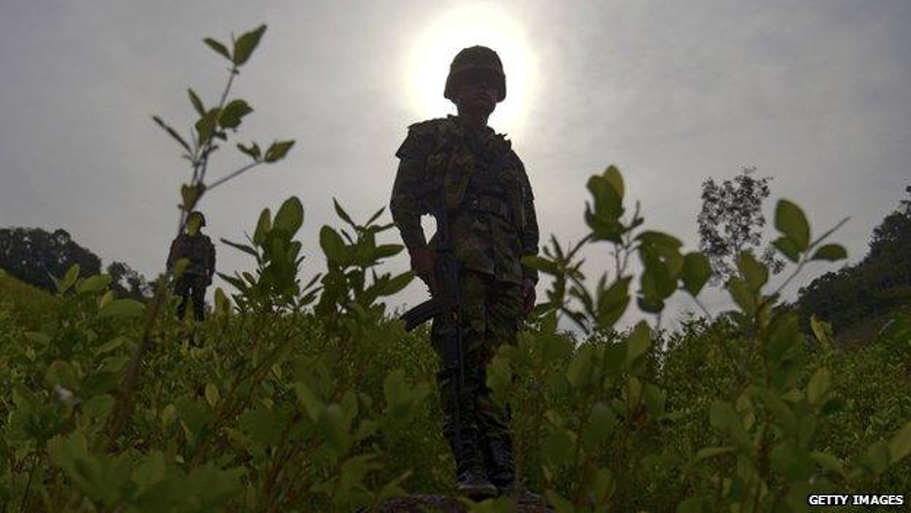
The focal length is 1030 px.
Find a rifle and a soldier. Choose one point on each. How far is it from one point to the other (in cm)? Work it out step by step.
Rifle: at (446, 310), depth ≈ 385.9 cm
Soldier: at (478, 253), depth ≈ 397.1 cm
Offset across the image ≈ 24.6 cm
Depth offset = 397.1 − 385.9 = 11.2 cm
Straight-line distance = √(offset across the image² + depth offset²) = √(24.6² + 11.2²) = 27.0 cm
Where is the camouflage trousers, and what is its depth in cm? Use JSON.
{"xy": [478, 352], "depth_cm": 390.1}
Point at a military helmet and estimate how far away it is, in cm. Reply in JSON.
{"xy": [472, 65], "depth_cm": 419.1}
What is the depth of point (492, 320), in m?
4.00
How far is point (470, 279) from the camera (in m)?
3.97
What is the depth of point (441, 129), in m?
4.16
